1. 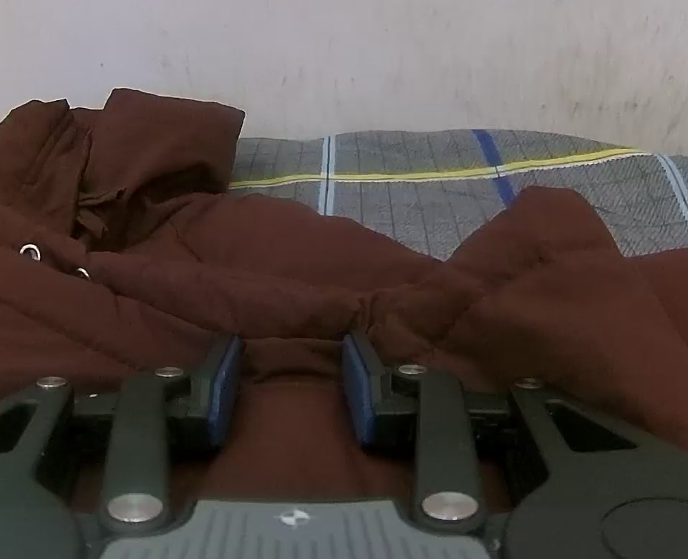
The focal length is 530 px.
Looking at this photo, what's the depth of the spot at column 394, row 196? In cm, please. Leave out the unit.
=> 29.7
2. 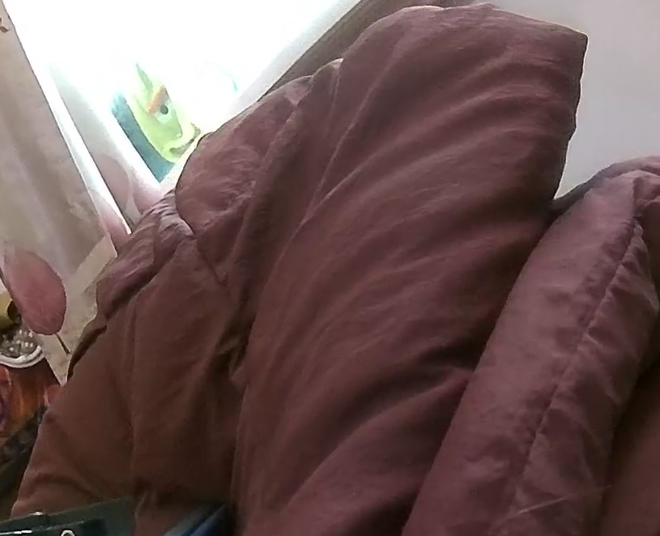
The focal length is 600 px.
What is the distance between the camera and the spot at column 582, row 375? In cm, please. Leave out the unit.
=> 7.4
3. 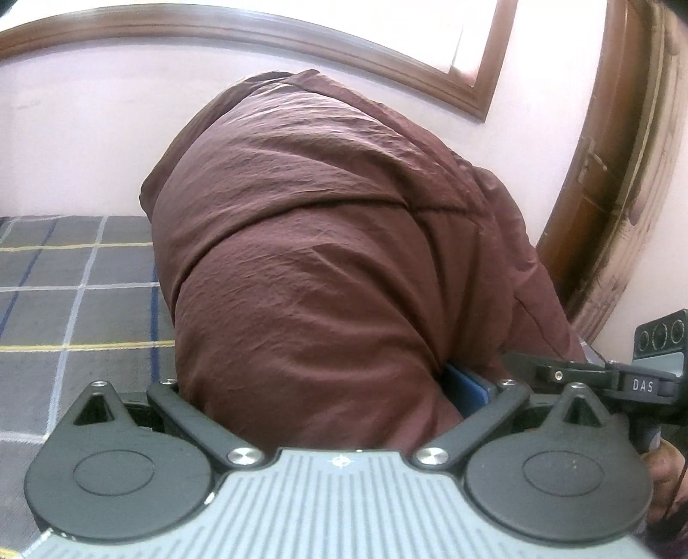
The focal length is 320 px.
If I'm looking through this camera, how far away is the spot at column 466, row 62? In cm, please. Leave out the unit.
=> 50.8
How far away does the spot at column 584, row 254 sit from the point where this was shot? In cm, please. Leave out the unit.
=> 107.4
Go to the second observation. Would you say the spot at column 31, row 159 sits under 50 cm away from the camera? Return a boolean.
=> false
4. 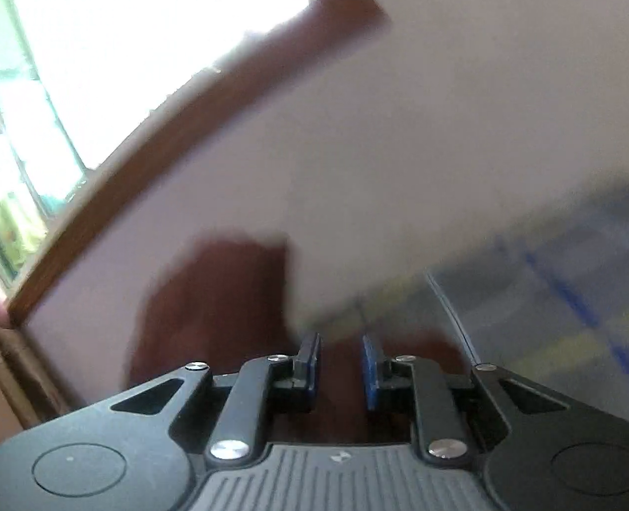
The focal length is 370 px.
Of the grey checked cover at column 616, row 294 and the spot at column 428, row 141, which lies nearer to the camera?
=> grey checked cover at column 616, row 294
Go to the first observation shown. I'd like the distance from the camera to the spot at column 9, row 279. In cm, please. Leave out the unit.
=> 12.1
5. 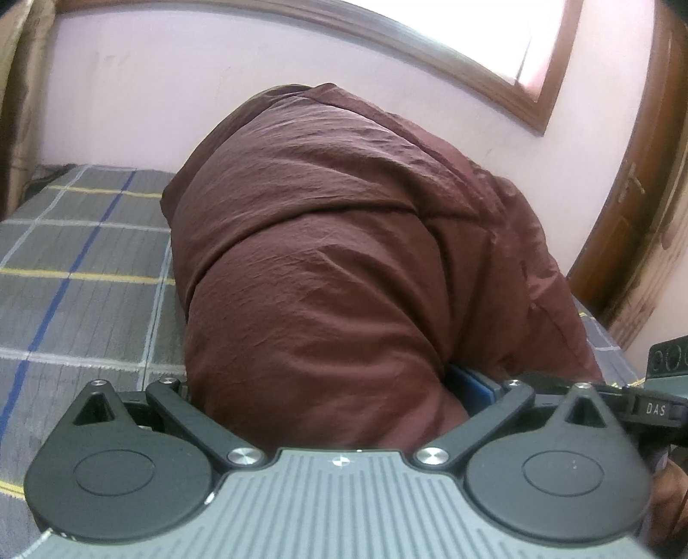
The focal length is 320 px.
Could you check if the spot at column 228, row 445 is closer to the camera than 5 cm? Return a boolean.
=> false
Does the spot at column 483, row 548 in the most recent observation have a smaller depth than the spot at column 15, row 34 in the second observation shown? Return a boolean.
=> true
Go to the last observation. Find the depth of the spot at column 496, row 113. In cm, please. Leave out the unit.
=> 70.7
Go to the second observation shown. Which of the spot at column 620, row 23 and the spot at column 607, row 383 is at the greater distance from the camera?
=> spot at column 620, row 23
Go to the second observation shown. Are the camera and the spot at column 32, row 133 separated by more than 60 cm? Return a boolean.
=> true
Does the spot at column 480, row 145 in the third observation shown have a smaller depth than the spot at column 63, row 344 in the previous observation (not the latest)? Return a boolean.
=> true
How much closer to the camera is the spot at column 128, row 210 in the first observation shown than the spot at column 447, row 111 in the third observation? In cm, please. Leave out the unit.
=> 31.4
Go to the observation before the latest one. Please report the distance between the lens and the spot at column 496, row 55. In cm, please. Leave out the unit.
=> 37.8
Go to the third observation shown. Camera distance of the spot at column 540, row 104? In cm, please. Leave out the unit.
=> 61.4
